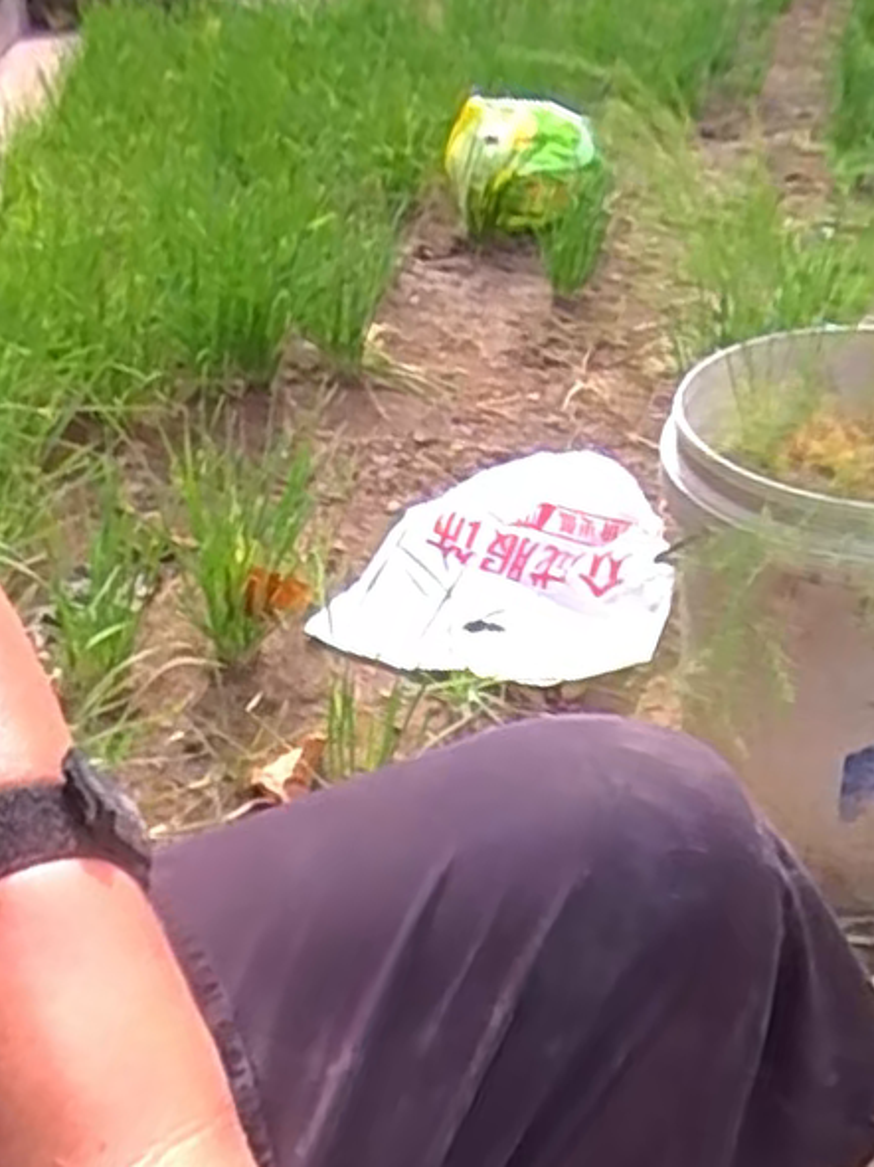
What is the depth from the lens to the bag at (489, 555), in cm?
130.7
